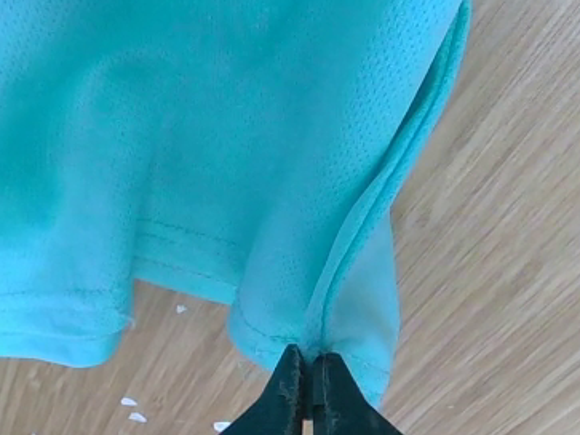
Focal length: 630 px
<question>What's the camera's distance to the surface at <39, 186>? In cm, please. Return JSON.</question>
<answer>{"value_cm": 18.4}</answer>
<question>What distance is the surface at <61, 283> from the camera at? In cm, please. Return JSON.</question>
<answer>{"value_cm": 19.7}</answer>
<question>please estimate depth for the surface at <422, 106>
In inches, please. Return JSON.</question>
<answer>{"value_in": 5.7}</answer>
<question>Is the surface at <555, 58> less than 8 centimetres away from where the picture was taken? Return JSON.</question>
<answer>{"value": false}</answer>
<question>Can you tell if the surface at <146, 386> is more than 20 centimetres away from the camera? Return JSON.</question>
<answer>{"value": true}</answer>
